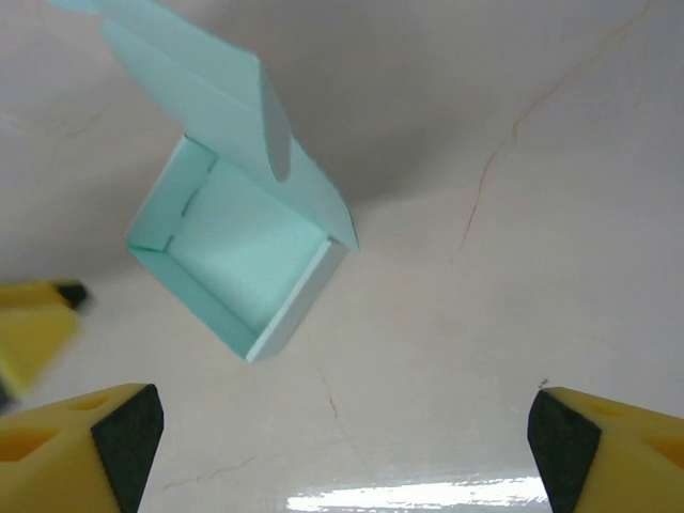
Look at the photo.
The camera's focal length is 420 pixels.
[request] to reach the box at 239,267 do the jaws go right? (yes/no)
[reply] No.
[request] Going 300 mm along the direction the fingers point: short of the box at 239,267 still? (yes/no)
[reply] No.
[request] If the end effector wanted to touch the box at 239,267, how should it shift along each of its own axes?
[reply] Left by 85 mm, then down by 89 mm, then forward by 230 mm.
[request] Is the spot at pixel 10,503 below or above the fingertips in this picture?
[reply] Below.
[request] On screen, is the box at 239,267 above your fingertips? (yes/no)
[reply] Yes.
